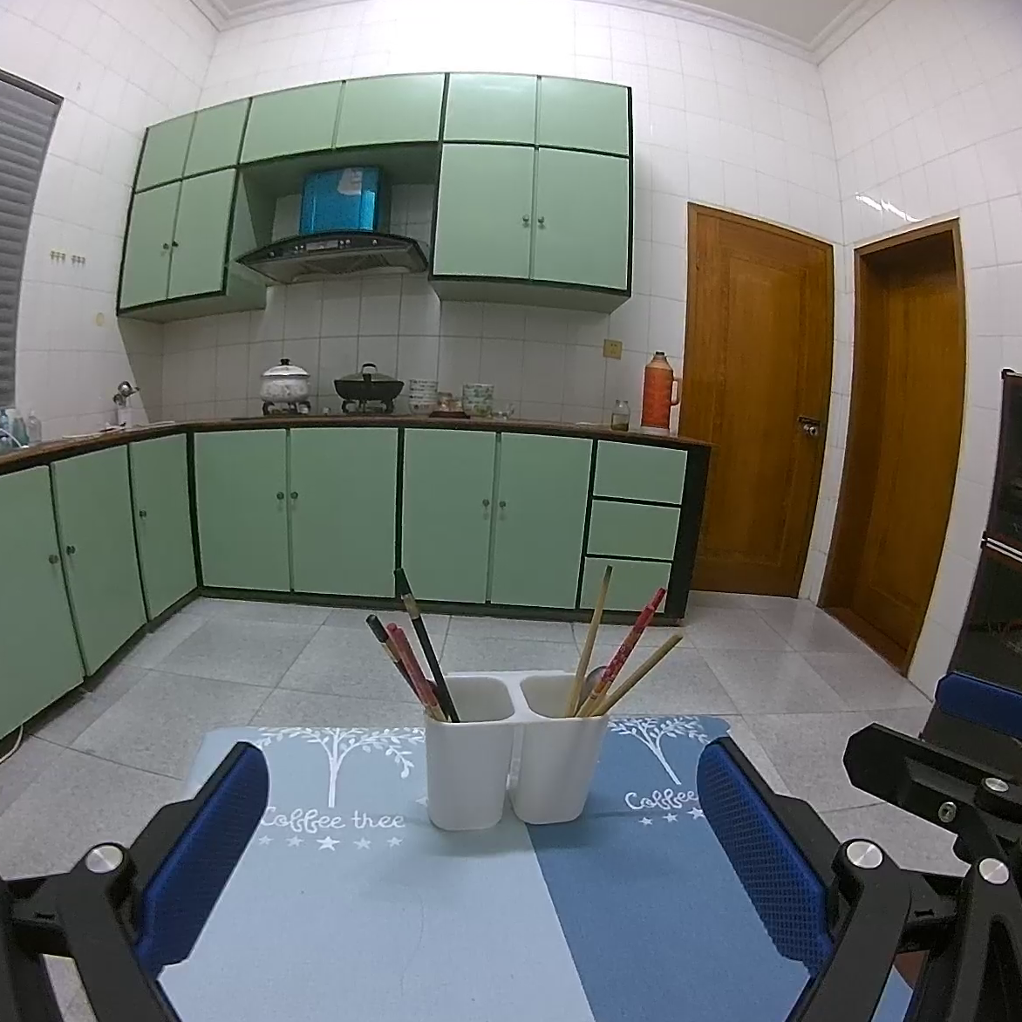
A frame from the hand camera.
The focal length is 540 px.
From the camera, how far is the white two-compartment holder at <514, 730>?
40.3 cm
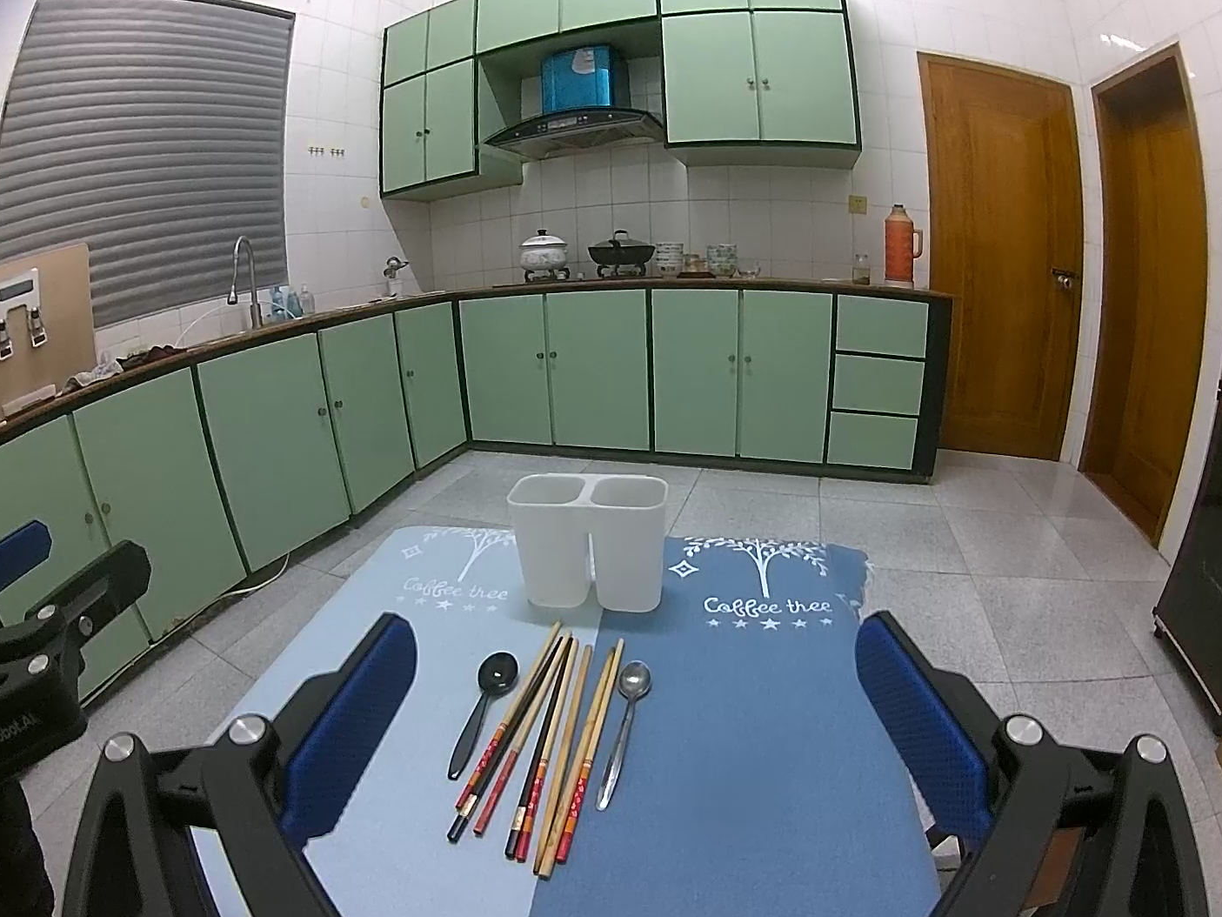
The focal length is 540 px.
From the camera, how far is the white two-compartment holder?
50.2 cm
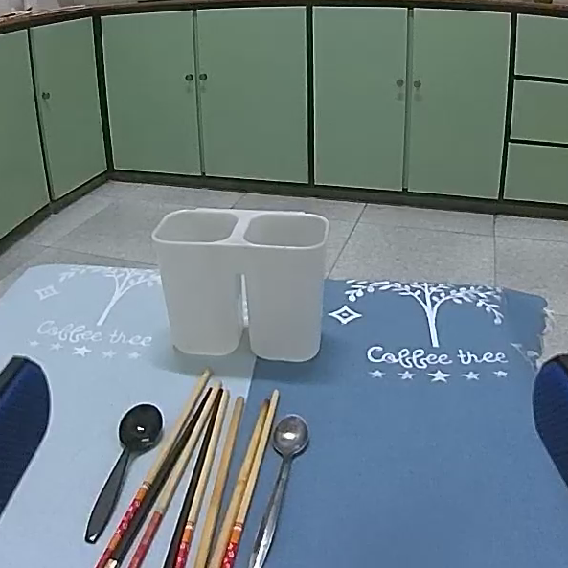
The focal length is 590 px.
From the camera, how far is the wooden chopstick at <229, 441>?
43.1 cm
